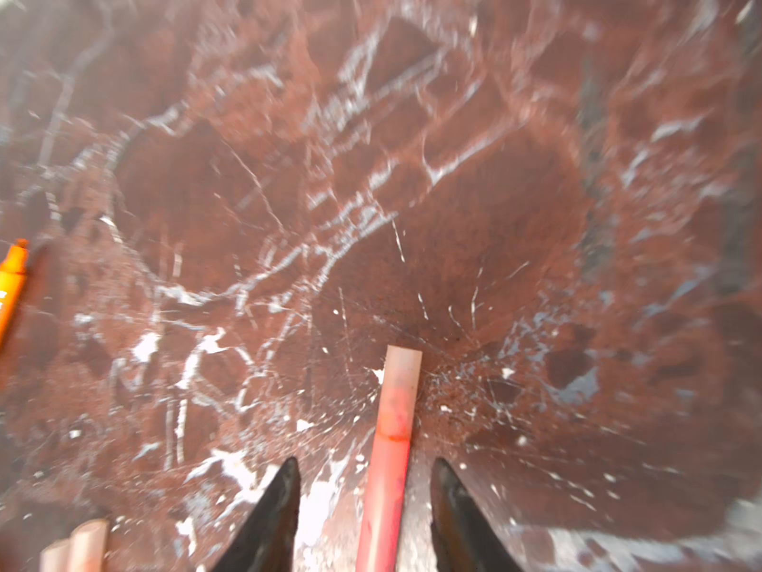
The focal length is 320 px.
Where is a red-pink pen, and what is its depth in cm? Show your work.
Location: (383, 499)
Edge pixels: (371, 458), (407, 462)
Size in pixels = √((407 - 371)² + (462 - 458)²) = 36 px
Real size ≈ 1.5 cm
Distance from the camera = focal length · real size / size in pixels = 320 · 1.5 / 36 = 13.3 cm
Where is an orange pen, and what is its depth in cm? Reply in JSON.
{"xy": [5, 280], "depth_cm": 25.0}
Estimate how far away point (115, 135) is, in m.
0.247
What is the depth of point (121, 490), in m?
0.194
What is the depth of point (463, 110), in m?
0.157
